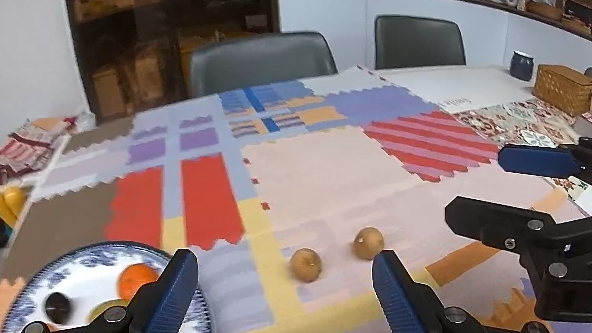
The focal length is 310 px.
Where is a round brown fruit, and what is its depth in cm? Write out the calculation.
Position in the image: (369, 242)
Opposite edges: (355, 255), (380, 231)
Size in pixels = √((380 - 355)² + (255 - 231)²) = 35 px
Real size ≈ 2.9 cm
Depth = focal length × real size / size in pixels = 310 × 2.9 / 35 = 25.7 cm
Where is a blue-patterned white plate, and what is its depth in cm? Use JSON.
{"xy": [85, 273], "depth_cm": 24.1}
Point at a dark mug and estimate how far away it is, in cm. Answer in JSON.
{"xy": [521, 67], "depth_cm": 72.8}
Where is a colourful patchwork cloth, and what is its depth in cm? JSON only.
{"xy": [248, 177], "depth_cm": 37.4}
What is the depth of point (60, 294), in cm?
20.1
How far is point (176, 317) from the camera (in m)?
0.090
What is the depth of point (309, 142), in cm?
43.8
